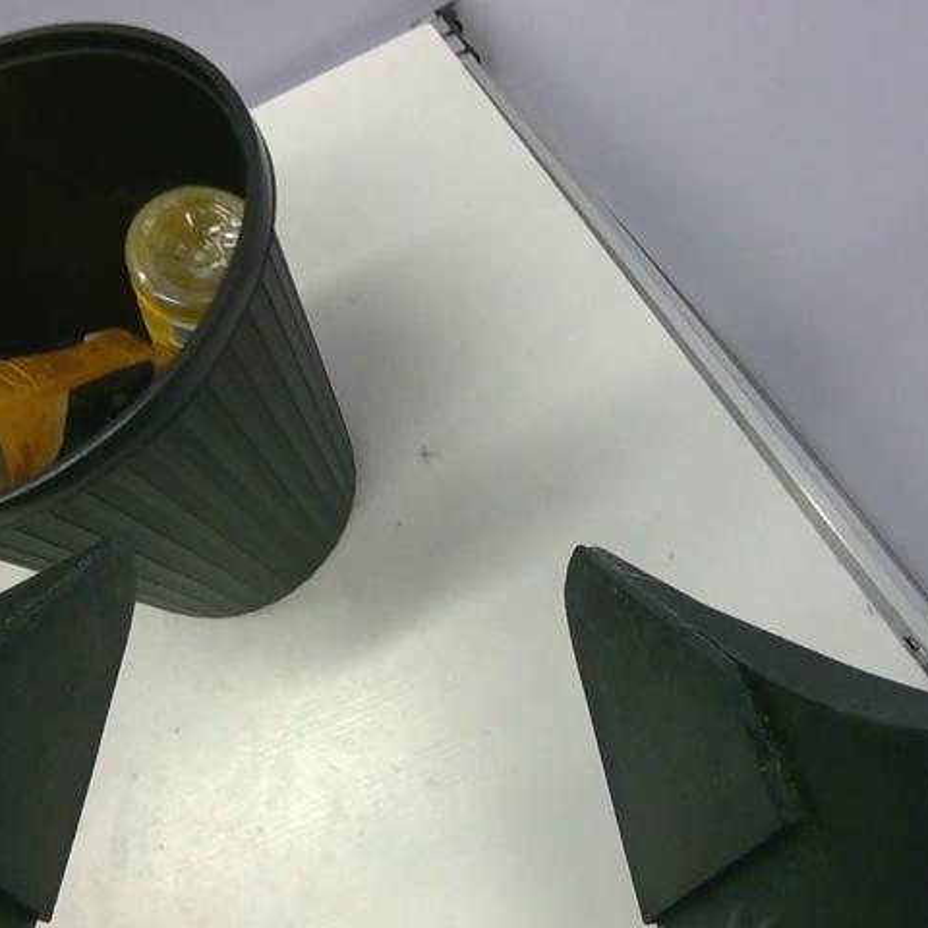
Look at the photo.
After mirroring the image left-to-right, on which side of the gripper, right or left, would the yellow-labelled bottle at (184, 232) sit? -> right
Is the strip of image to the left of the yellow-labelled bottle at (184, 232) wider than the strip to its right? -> no
